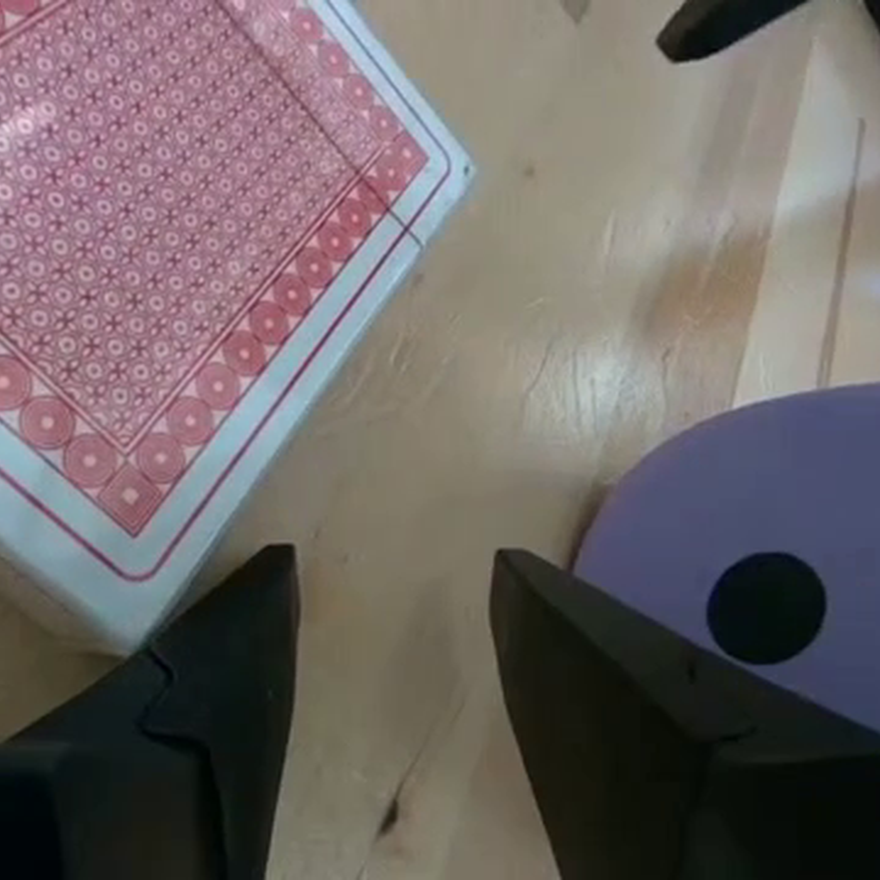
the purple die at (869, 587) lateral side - right
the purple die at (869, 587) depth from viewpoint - 102 mm
